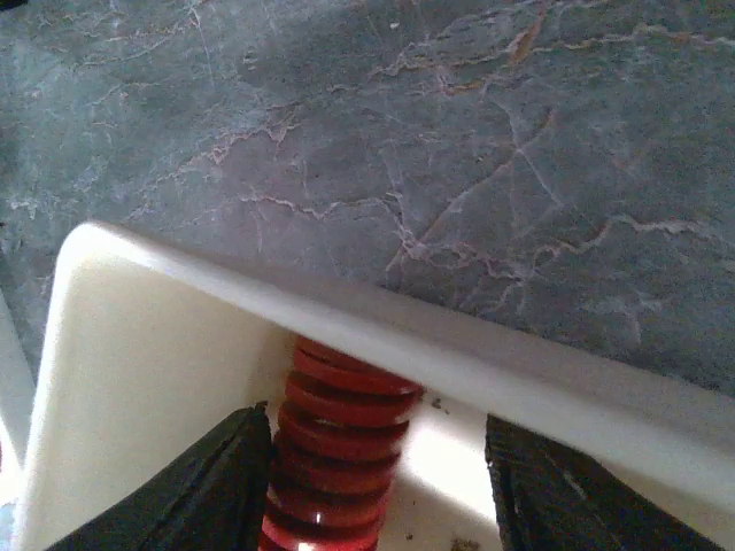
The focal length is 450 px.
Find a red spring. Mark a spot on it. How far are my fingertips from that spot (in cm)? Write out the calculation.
Where the fingertips would meet: pixel (368, 427), depth ~ 9.6 cm
Red spring: pixel (342, 416), depth ~ 9.0 cm
Forward = object depth - fingertip depth = 9.0 - 9.6 = -0.6 cm
Right of the fingertips ~ -0.5 cm
Down from the fingertips ~ -0.4 cm
Distance = sqrt(forward**2 + right**2 + down**2) = sqrt((-0.6)**2 + (-0.5)**2 + (-0.4)**2) = 0.9 cm
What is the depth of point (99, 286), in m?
0.071
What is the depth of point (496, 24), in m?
0.102
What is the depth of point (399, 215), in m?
0.113
